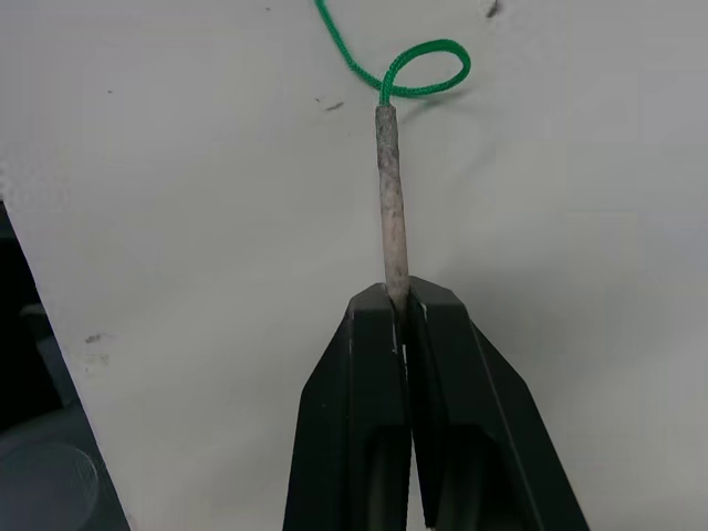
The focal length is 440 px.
(1) Seen from the camera, which is farther off, the spot at pixel (440,308) or the spot at pixel (128,352)?
Solution: Measured from the camera, the farther of the spot at pixel (440,308) and the spot at pixel (128,352) is the spot at pixel (128,352).
(2) What distance separates the spot at pixel (177,460) from the camera? Report lengths in metres.
Solution: The camera sees the spot at pixel (177,460) at a depth of 0.104 metres.
(3) Could you estimate how far the spot at pixel (247,353) is from the camera? Report lengths in metres.
Solution: The distance between the camera and the spot at pixel (247,353) comes out to 0.108 metres.
(4) Does the spot at pixel (458,210) fall at a range of less than 0.06 metres from the camera?
Solution: nope
(5) How far into the scene is the spot at pixel (469,121), counting from the camera? Report lengths in metres.
Solution: The photo places the spot at pixel (469,121) at a depth of 0.119 metres.
(6) How far back from the lens is the spot at pixel (431,111)? Report lengths in metres.
Solution: The camera is separated from the spot at pixel (431,111) by 0.120 metres.
(7) Checking: how far is the spot at pixel (469,121) from the spot at pixel (440,308)? Report lengths in metres.
Solution: The spot at pixel (469,121) and the spot at pixel (440,308) are 0.066 metres apart.
